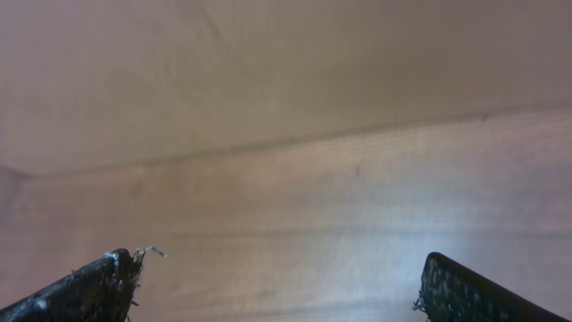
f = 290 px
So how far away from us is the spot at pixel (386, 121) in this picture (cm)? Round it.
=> 46
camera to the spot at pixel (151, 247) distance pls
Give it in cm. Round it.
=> 57
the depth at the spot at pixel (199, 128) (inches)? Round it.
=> 20
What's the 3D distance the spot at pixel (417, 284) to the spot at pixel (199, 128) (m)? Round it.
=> 0.42
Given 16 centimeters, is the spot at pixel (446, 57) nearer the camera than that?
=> no
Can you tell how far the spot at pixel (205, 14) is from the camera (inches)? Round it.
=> 12
